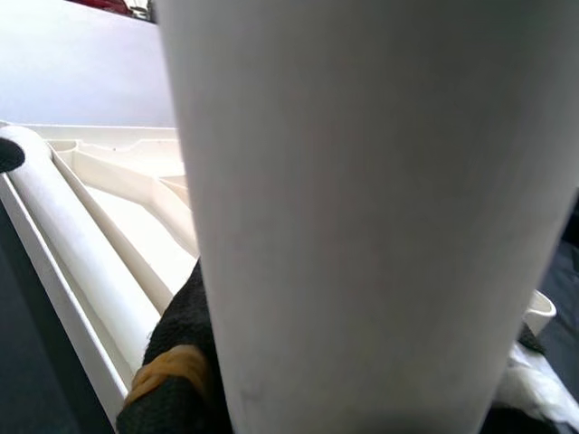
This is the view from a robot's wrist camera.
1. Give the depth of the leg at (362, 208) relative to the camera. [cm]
5.2 cm.
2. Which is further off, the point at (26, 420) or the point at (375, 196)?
The point at (26, 420).
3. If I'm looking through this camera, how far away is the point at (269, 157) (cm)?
5.4 cm.
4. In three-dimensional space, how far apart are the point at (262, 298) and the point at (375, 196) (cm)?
2.6 cm.
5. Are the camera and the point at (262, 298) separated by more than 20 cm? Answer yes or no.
No.
